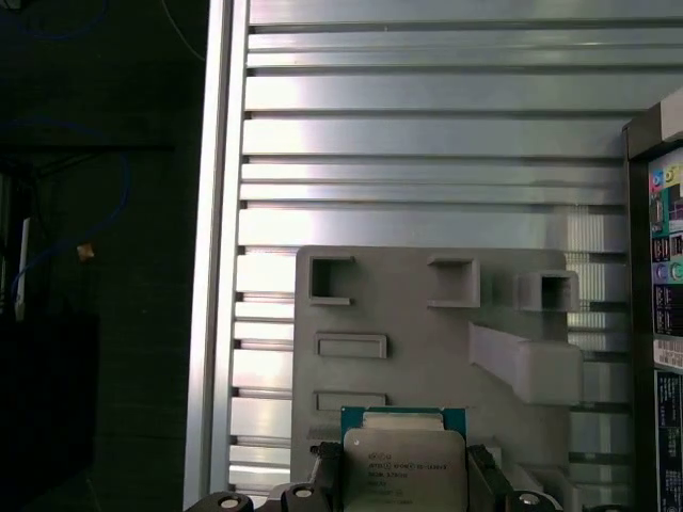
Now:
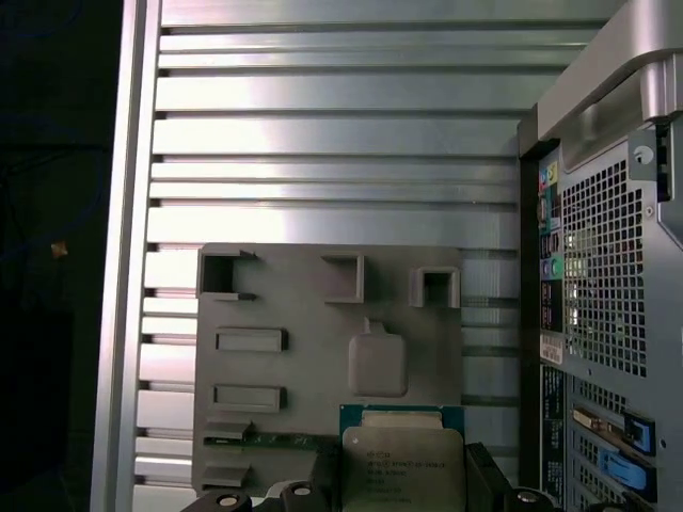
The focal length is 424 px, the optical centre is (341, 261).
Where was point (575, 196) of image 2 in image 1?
out of view
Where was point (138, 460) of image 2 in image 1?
[232, 468]
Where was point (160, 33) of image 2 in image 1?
[248, 32]
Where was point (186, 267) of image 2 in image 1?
[277, 270]
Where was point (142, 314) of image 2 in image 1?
[234, 318]
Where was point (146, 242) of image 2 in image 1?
[237, 245]
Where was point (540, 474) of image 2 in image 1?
[657, 483]
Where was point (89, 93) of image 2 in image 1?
[115, 95]
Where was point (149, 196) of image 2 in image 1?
[240, 198]
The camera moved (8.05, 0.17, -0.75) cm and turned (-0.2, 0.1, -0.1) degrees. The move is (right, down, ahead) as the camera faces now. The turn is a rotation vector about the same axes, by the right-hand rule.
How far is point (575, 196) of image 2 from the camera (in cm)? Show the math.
Match in image 1: out of view, so can't triangulate
Depth by eye ≈ 27.0 cm
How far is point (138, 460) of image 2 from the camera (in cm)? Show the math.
Match in image 1: (232, 468)
Lens distortion: small
With the camera's turn undone = (232, 468) rotated by (0.2, -0.1, 0.1) degrees = (231, 466)
Disparity in x = 231 − 138 = 93 px
Pixels from centre = 231 − 341 = -110 px
Depth = (focal length × move right − pixels from centre × move ahead) / disparity = (424 × 8.05 − (-110) × (-0.75)) / 93 = (3413.2 − 82.5) / 93 = 3330.7 / 93 = 35.8 cm
